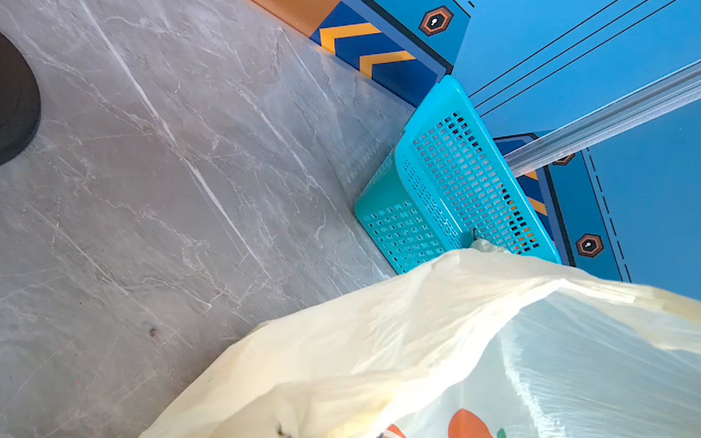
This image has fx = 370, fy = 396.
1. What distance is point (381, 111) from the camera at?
61.2 centimeters.
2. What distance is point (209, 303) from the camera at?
30.2 centimeters.
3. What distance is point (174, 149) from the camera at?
32.9 centimeters.
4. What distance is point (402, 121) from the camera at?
64.2 centimeters.
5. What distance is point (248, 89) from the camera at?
42.1 centimeters.
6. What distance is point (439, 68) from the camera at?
65.5 centimeters.
